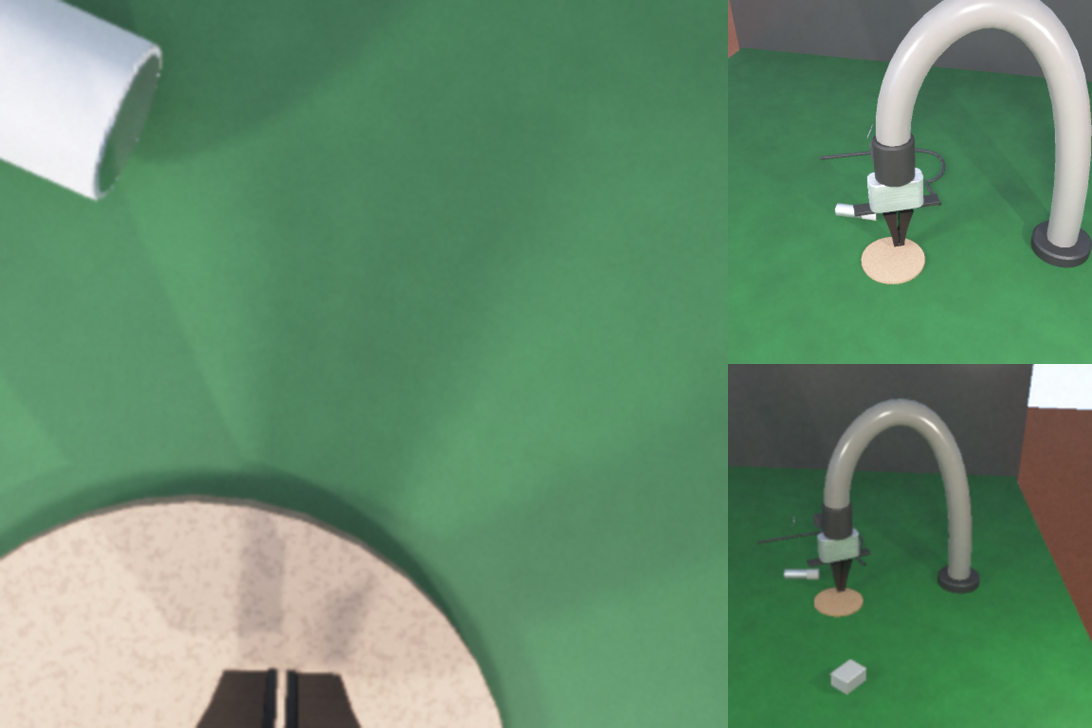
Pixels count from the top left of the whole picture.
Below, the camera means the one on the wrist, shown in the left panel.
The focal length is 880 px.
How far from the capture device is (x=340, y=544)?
0.128 m

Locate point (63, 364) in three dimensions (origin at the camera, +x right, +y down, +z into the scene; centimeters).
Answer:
(-4.4, 0.0, 12.5)

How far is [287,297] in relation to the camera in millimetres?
127

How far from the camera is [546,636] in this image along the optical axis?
138 mm

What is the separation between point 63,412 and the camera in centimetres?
12.6

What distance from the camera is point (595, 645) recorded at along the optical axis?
0.139 meters

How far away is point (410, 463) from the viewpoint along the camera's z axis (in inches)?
5.19

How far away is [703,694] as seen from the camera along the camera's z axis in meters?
0.142

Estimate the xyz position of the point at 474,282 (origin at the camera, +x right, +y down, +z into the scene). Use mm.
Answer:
(16, -12, 129)

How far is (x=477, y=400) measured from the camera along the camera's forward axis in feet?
0.431

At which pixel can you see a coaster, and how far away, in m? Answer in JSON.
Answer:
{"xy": [130, 673], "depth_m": 0.128}
